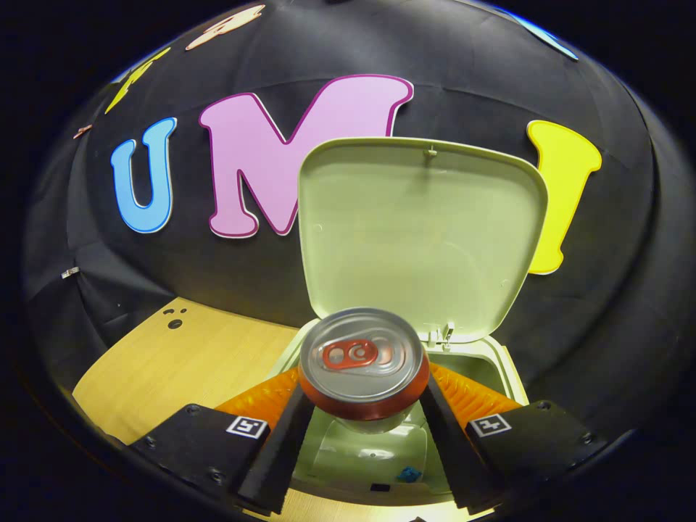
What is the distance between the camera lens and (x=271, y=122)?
272 millimetres

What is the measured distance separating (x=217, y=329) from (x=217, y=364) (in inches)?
6.00

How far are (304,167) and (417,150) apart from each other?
0.083 meters

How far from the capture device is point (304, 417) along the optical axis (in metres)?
0.086

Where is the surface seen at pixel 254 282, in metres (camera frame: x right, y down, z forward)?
(-0.207, 0.052, 0.484)

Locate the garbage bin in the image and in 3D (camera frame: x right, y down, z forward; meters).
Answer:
(496, 362), at (0.131, 0.103, 0.158)

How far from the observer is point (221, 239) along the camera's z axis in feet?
1.374

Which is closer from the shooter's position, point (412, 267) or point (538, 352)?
point (412, 267)

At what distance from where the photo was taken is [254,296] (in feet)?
1.710

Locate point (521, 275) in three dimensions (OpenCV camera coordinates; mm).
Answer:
(142, 12, 152)

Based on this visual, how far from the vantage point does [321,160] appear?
0.155m

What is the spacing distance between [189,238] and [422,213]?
19.71 inches

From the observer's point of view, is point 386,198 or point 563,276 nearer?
point 386,198

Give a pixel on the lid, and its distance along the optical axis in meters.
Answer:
(420, 232), 0.165 meters

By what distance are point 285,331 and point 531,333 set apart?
0.633 m

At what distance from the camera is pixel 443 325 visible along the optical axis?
0.633ft

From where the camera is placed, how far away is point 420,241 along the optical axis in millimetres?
168

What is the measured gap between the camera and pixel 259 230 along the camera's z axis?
0.386 meters

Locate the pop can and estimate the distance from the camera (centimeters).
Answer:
(362, 362), 8.1 centimeters

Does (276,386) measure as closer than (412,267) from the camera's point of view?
Yes
